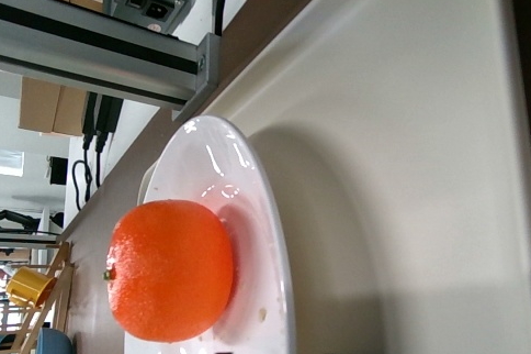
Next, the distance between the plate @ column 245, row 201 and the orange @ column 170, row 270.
Straight line: 4.9 cm.

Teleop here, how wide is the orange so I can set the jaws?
The orange: about 6.2 cm.

